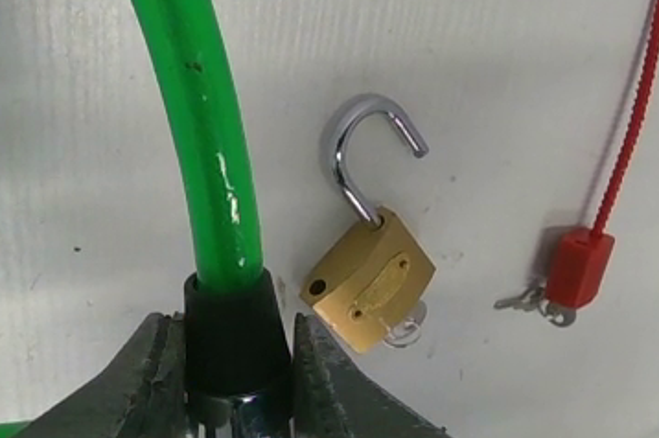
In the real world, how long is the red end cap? Roughly 3.7 centimeters
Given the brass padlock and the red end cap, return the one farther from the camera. The red end cap
